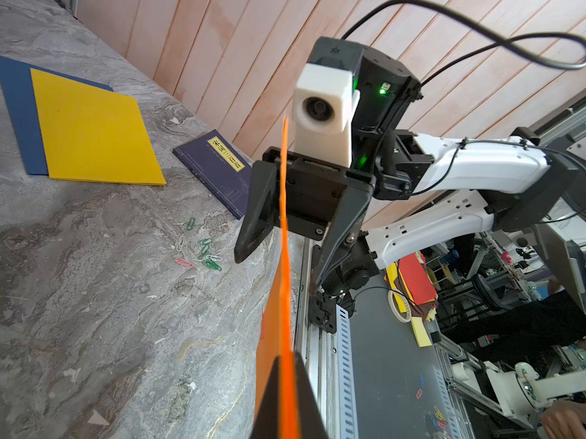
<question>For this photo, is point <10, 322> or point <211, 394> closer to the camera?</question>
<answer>point <10, 322></answer>
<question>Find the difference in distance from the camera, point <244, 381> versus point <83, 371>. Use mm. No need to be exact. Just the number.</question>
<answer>95</answer>
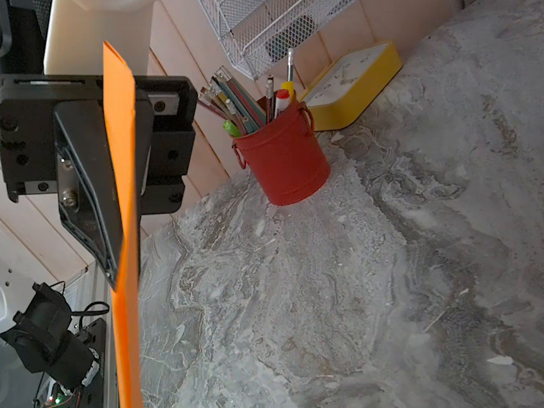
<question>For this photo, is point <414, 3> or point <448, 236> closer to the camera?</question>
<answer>point <448, 236></answer>
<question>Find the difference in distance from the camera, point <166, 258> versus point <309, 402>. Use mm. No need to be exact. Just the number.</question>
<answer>295</answer>
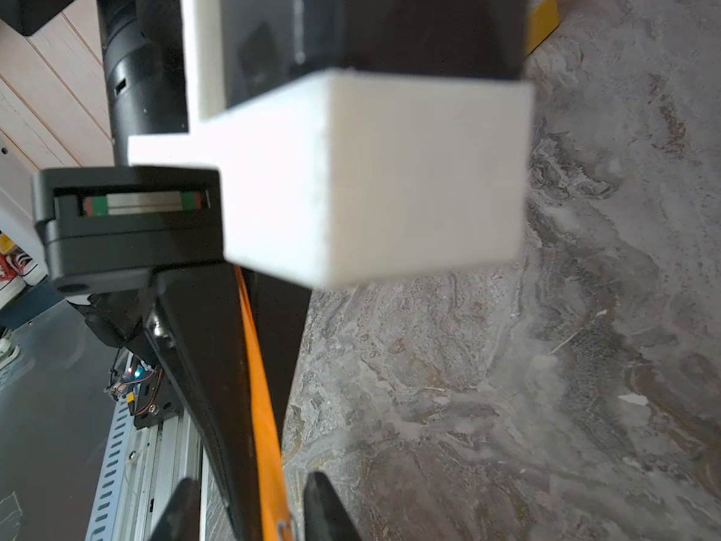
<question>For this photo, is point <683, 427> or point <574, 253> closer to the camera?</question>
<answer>point <683, 427></answer>
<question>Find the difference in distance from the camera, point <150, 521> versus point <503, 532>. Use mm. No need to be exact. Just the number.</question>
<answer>81</answer>
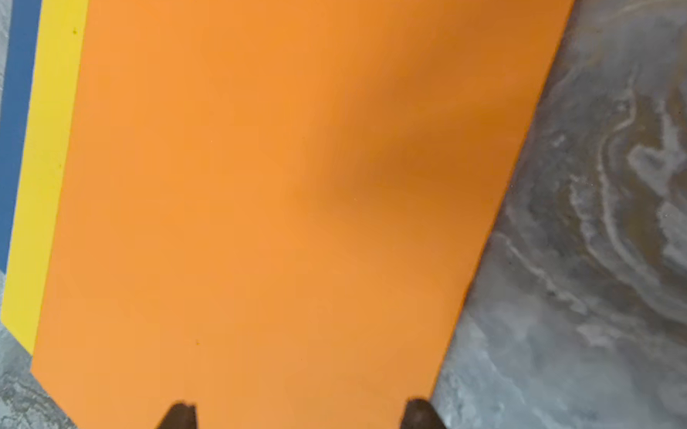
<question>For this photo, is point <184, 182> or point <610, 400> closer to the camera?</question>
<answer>point <610, 400></answer>
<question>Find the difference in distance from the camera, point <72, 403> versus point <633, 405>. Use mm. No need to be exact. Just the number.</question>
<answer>103</answer>
